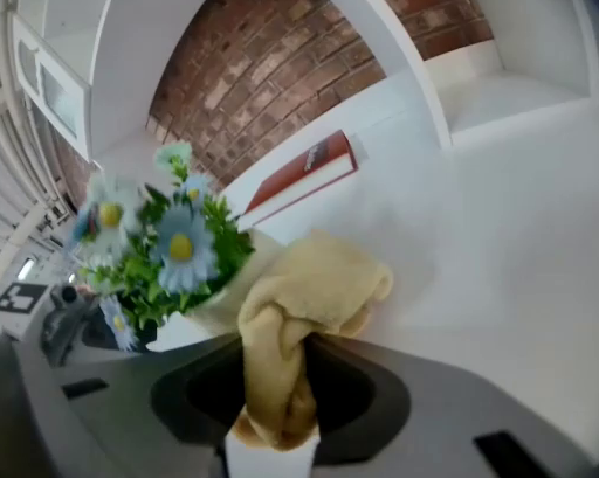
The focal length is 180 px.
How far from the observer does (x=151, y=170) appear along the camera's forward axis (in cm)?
48.9

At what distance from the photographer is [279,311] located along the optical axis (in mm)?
91

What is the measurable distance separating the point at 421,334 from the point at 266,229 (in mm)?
297

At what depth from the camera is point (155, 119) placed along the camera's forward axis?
51.5 centimetres

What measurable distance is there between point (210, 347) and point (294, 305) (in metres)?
0.05

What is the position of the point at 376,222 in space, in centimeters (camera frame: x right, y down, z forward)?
(8.2, -1.8, 18.5)

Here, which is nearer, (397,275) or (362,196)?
(397,275)

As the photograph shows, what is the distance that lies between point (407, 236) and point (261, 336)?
0.476ft

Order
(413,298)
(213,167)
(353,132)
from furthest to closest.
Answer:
1. (213,167)
2. (353,132)
3. (413,298)

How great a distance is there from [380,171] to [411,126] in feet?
0.45

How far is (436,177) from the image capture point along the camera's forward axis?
0.17m

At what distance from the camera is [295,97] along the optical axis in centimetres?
42.4

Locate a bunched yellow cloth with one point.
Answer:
(307, 297)

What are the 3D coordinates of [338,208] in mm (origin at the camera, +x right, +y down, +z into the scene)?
(54, -42, 242)

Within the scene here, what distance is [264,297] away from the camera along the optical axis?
0.294 ft

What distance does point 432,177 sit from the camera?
0.17 metres

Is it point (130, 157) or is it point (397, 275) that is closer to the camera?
point (397, 275)

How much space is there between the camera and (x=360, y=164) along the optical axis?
283 millimetres
